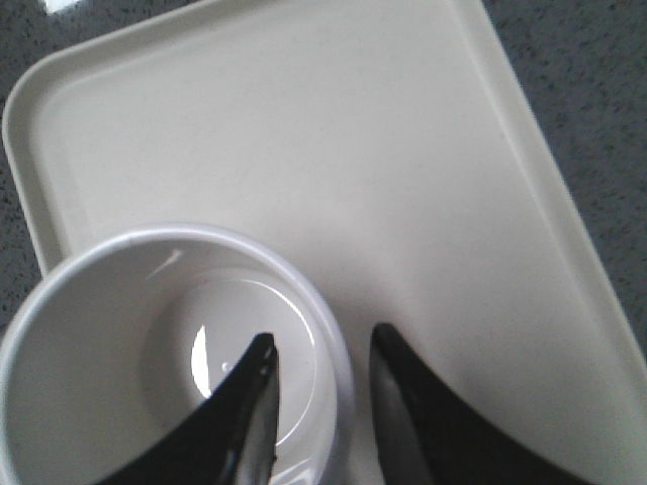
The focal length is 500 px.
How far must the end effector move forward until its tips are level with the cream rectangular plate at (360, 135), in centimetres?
13.5
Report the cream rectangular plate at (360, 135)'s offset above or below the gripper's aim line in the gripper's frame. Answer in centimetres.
3.1 up
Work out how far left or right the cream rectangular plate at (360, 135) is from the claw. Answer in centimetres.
1.5 right
